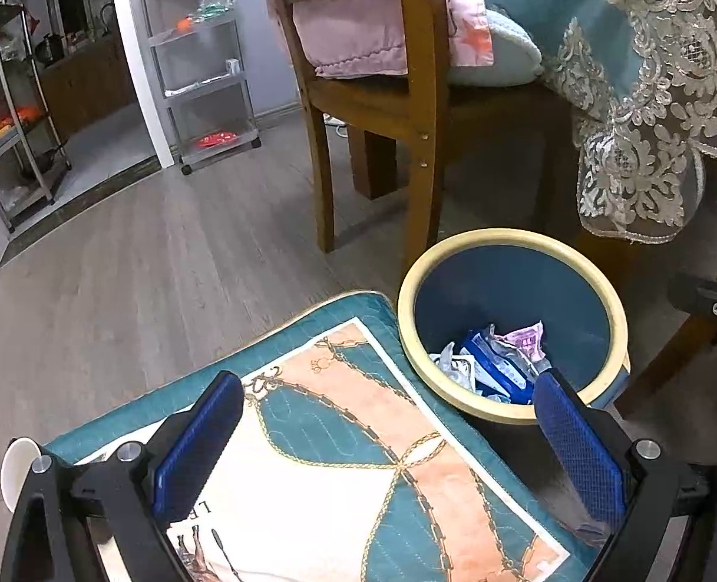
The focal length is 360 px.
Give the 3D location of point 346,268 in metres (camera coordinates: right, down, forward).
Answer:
(-0.027, -0.052, 0.817)

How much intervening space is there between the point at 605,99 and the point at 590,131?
56 millimetres

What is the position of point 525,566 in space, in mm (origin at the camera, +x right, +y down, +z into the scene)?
(129, 228, 208)

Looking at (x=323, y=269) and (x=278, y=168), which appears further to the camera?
(x=278, y=168)

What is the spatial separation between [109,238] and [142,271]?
0.331m

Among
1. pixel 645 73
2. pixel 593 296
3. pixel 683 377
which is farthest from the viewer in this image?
pixel 683 377

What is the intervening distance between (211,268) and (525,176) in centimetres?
96.2

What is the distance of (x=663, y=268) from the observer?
0.696 m

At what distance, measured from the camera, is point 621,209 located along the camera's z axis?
338 millimetres

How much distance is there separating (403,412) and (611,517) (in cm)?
28.0

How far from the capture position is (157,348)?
2.335 feet

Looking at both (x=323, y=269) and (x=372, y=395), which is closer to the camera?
(x=372, y=395)

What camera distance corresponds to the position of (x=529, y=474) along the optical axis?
0.460m

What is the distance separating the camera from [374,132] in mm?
475

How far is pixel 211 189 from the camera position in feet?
3.808

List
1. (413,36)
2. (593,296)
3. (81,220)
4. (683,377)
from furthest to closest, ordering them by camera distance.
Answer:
(81,220) → (683,377) → (593,296) → (413,36)

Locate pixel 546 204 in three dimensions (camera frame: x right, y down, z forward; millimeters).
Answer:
(399, -184, 684)

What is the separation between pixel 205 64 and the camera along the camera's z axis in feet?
3.820

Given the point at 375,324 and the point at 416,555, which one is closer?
the point at 416,555

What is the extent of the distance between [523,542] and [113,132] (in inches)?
121.90

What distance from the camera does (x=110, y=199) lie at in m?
1.270

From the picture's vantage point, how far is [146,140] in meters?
1.727

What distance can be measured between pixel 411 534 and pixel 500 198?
91.1cm
